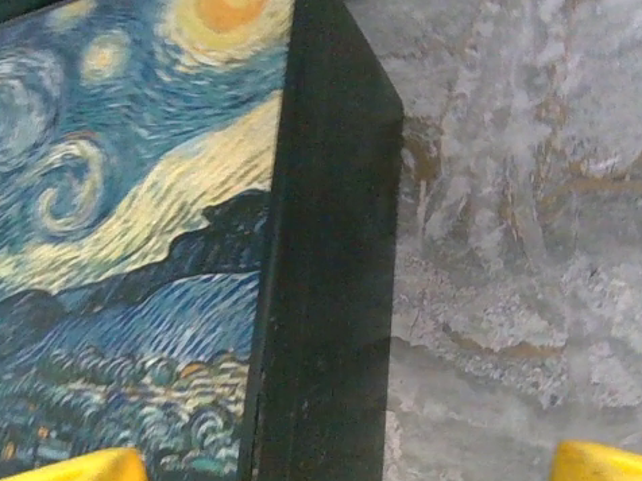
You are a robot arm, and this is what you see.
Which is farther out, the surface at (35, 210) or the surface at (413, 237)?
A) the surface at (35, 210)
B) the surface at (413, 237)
B) the surface at (413, 237)
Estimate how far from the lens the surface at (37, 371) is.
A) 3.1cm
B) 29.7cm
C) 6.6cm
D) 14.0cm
D) 14.0cm
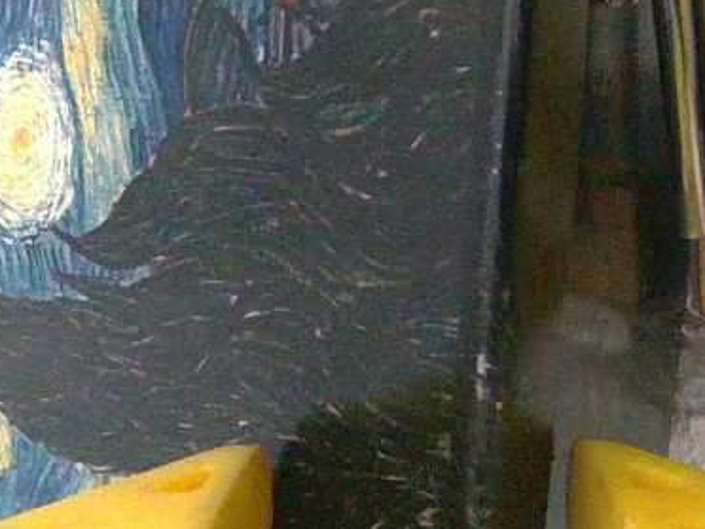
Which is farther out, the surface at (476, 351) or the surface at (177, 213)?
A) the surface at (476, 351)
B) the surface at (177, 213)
B) the surface at (177, 213)
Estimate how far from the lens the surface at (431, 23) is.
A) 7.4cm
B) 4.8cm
A) 7.4cm
